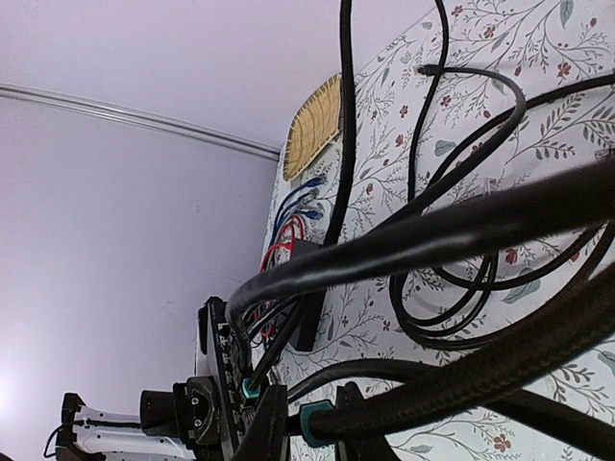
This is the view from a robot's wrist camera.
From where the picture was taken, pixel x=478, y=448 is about 184 mm away.
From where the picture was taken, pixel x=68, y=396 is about 345 mm away.
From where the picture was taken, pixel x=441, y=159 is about 301 mm away.
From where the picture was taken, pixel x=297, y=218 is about 606 mm away.
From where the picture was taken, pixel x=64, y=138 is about 661 mm away.
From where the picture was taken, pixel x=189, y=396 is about 269 mm away.
